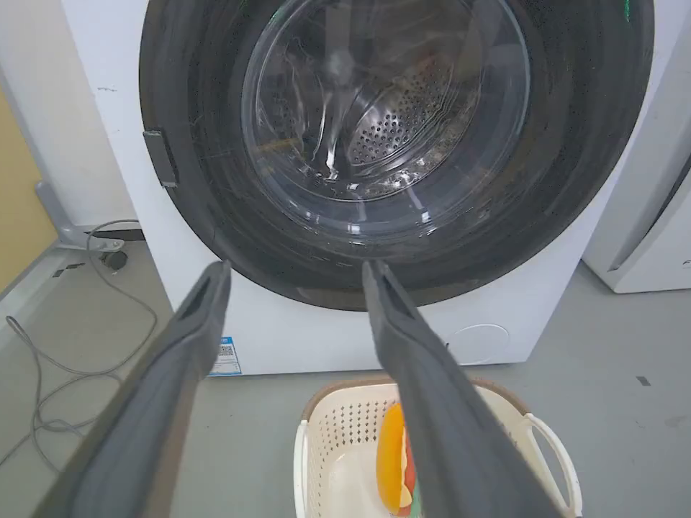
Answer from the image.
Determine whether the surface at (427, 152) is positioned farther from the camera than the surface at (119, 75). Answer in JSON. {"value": true}
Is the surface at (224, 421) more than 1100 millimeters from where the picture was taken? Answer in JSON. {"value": false}
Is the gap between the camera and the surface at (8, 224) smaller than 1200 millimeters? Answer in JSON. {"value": true}
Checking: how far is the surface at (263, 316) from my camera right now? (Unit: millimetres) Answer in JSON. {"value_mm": 550}
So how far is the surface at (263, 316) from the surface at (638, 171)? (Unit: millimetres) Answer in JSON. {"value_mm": 800}
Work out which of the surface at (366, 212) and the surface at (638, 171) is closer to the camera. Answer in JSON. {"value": "surface at (366, 212)"}
